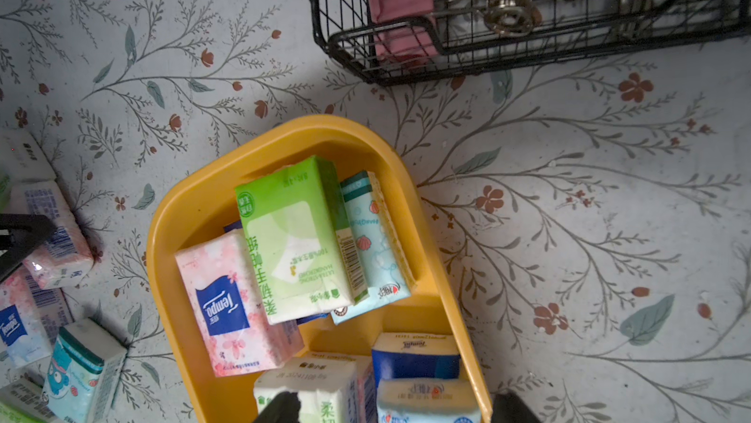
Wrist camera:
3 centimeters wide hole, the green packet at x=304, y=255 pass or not No
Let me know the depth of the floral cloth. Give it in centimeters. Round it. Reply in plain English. 18 centimeters from the camera.
